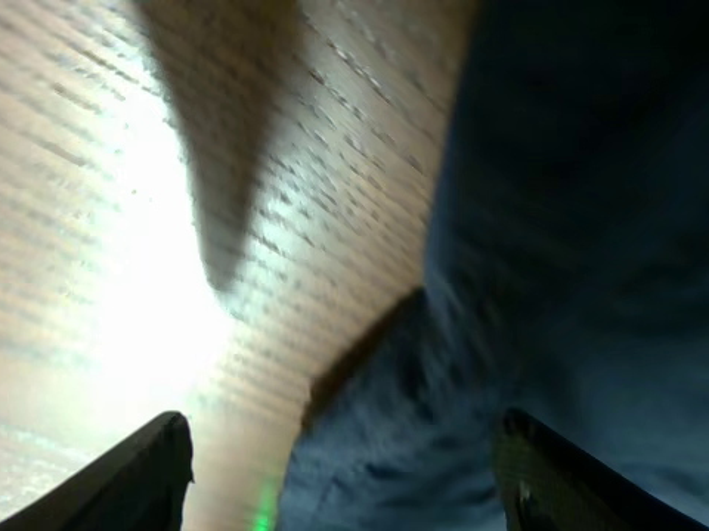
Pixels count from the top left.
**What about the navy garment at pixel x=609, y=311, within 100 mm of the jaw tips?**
yes

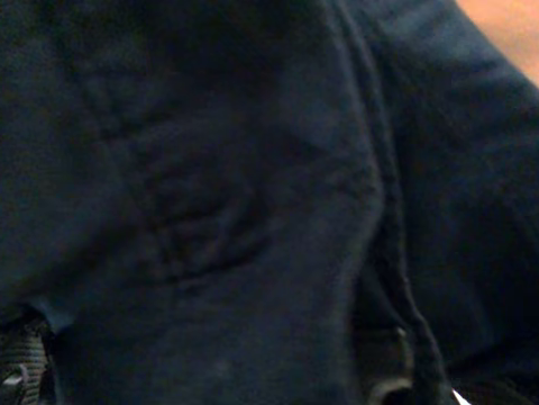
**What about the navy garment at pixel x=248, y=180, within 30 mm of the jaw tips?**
no

